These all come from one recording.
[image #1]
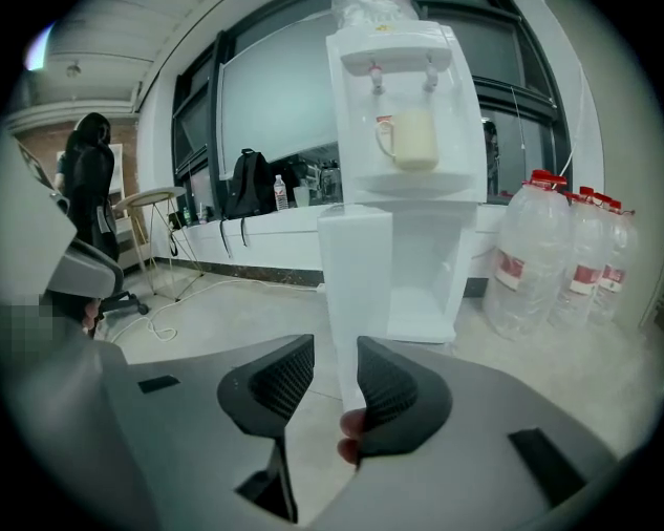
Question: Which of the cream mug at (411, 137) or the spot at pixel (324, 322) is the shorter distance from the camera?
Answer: the cream mug at (411, 137)

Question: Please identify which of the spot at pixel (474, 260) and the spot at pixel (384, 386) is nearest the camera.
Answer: the spot at pixel (384, 386)

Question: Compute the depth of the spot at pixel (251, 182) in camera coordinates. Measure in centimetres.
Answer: around 83.4 centimetres

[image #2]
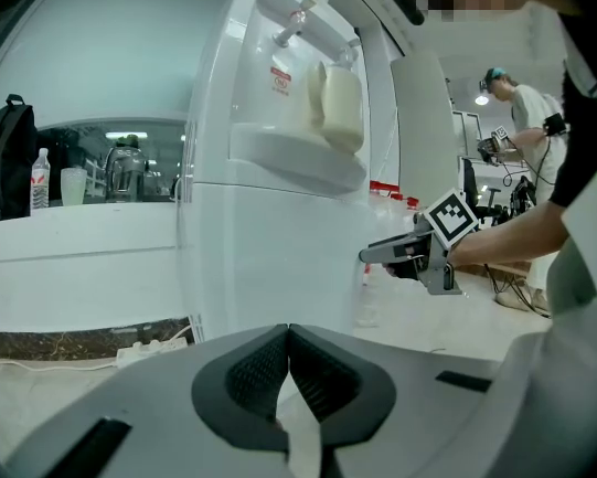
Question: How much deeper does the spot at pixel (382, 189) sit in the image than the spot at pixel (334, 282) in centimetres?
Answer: around 27.1 centimetres

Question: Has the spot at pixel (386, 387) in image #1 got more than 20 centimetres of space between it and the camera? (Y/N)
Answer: N

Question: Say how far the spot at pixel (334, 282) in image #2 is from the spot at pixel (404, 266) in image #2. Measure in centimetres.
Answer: around 14.4 centimetres

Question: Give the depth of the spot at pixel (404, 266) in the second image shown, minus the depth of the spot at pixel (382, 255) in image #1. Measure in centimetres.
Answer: 18.5 centimetres

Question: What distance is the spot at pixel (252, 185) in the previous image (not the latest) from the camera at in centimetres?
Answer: around 83.3 centimetres

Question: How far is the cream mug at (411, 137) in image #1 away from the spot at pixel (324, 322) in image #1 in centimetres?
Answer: around 56.1 centimetres

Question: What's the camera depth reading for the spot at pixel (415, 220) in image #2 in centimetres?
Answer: around 26.8 centimetres

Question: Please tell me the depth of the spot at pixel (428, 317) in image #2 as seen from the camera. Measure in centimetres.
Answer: around 55.5 centimetres

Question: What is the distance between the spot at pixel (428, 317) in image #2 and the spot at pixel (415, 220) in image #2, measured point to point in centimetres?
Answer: around 55.8 centimetres

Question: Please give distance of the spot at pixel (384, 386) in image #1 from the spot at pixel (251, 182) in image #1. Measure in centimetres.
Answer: around 108.1 centimetres

